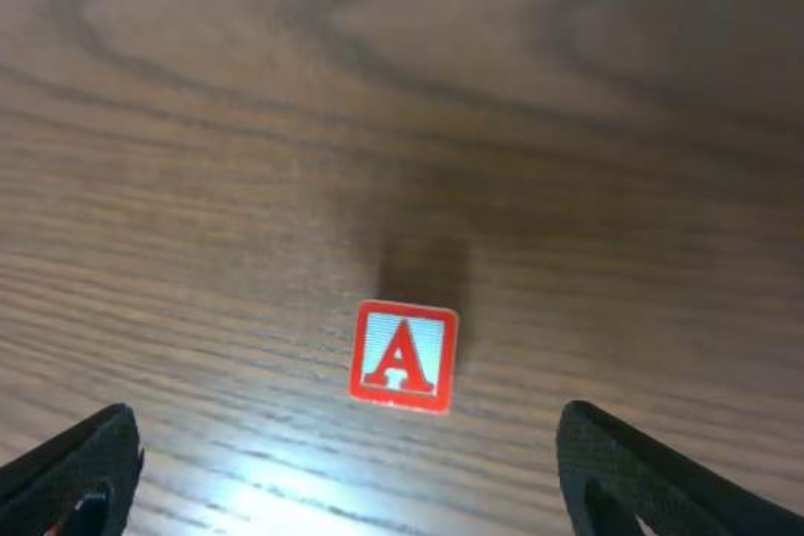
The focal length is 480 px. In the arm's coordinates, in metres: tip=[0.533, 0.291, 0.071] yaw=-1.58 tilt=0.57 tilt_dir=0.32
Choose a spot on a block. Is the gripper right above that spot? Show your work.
Block: pixel (404, 355)
Spot straight below the gripper: (372, 405)
Gap right in the image ≈ 0.009 m
Gap up in the image ≈ 0.015 m
Image right, in the arm's axes = (cos(yaw), sin(yaw)) = (cos(-1.58), sin(-1.58)) = (-0.009, -1.000)
Image up, in the arm's axes = (-sin(yaw), cos(yaw)) = (1.000, -0.009)
Move = gap right * image right + gap up * image up = 0.009 * (-0.009, -1.000) + 0.015 * (1.000, -0.009) = (0.015, -0.009) m
New position = tip + move = (0.533, 0.291) + (0.015, -0.009) = (0.548, 0.282) m
Distance to move = sqrt(0.015^2 + (-0.009)^2) = 0.017 m
Lined up (within 0.02 m)? 0.017 < 0.02, so yes
